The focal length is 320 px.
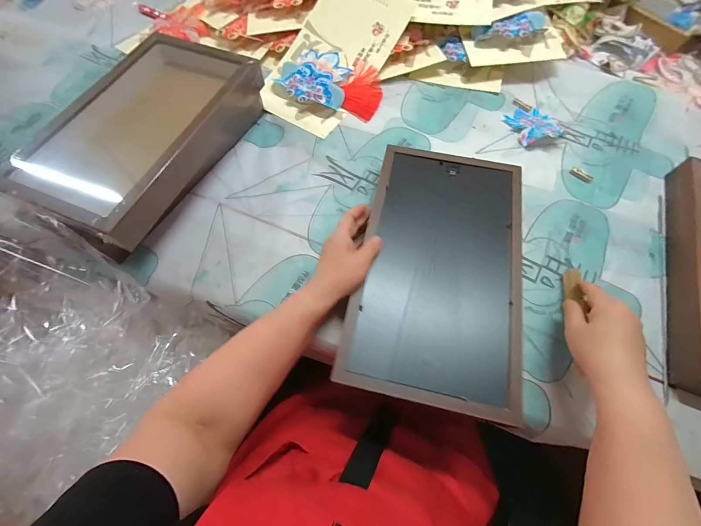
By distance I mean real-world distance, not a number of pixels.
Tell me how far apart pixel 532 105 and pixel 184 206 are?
0.637m

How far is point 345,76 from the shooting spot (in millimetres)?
598

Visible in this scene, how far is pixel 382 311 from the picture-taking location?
1.250 feet

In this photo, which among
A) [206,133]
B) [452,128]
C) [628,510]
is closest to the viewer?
[628,510]

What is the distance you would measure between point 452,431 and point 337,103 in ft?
1.922

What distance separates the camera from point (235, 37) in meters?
0.638

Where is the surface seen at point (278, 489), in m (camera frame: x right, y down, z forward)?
(-0.065, 0.204, 0.288)

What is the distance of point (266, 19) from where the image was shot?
0.648 m

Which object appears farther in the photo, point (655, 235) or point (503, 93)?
point (503, 93)

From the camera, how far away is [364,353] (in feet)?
1.168

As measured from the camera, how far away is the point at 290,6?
0.625 m

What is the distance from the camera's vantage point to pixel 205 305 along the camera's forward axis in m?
0.435

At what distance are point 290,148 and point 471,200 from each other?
0.306 m

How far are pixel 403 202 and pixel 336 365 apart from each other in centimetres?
23.5

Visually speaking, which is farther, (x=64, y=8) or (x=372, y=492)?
(x=64, y=8)

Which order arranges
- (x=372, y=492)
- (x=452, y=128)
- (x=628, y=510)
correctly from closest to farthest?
(x=628, y=510), (x=372, y=492), (x=452, y=128)

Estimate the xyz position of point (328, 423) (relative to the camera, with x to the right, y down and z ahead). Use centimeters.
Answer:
(-3.3, 24.3, 48.6)

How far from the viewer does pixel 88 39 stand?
2.188 feet

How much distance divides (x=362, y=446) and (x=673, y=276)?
47.3 cm

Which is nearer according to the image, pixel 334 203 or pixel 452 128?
pixel 334 203

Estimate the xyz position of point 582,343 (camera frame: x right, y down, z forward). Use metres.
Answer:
(0.238, 0.082, 0.329)

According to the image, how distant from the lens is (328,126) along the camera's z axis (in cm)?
56.7

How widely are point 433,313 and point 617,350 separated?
175 mm
